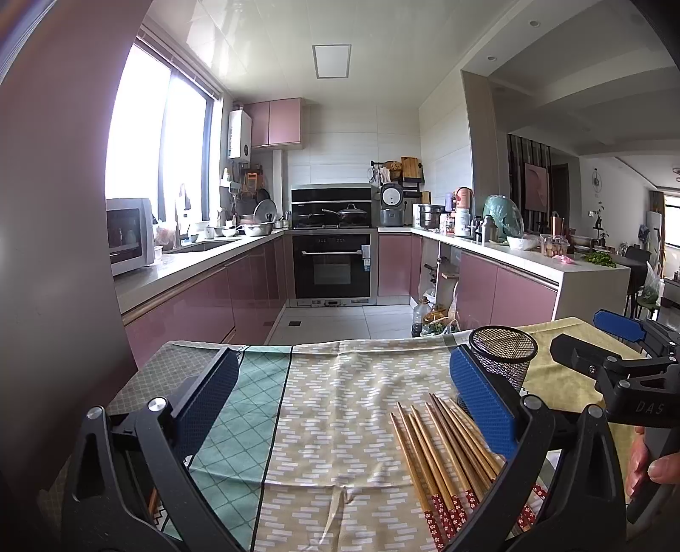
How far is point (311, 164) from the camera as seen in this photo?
2.867m

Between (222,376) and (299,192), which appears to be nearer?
(222,376)

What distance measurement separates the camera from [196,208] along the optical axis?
6.837 feet

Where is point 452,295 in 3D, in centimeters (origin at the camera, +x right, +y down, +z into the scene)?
(81.1, 15.9, 182.4)

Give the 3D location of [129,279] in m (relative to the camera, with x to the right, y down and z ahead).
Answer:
(-0.650, 0.016, 0.601)

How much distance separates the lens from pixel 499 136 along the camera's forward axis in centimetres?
282.0

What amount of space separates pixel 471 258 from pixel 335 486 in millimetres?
1397

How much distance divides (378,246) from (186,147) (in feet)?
6.650

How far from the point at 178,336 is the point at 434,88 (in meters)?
2.957

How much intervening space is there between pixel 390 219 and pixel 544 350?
2.406 metres

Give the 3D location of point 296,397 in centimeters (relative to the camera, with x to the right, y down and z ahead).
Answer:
(-6.3, 16.7, 32.5)

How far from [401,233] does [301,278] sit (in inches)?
43.00

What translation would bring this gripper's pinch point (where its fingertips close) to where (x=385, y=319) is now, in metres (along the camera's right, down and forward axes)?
(0.390, 0.383, 2.225)

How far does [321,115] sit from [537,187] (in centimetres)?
325.1

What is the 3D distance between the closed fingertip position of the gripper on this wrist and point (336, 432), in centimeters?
19.7

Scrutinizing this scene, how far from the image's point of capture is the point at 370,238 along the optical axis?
2.525 m

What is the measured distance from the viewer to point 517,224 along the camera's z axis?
155.1 cm

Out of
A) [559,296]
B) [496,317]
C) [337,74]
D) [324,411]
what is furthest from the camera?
[337,74]

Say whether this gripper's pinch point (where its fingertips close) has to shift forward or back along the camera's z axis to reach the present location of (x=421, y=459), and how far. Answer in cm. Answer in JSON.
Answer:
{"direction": "forward", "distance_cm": 8.1}

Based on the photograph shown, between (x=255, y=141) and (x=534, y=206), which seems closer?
(x=255, y=141)

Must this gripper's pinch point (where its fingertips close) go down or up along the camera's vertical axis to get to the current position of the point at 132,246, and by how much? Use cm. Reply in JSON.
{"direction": "up", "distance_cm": 12.7}

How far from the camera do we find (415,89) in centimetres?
217.2

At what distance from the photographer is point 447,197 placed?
2055mm

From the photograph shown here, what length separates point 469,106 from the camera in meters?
1.611

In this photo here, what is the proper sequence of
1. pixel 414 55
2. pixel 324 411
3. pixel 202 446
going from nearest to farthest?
pixel 202 446, pixel 324 411, pixel 414 55

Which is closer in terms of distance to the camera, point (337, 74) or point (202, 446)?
point (202, 446)

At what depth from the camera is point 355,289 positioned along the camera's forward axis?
2.662 meters
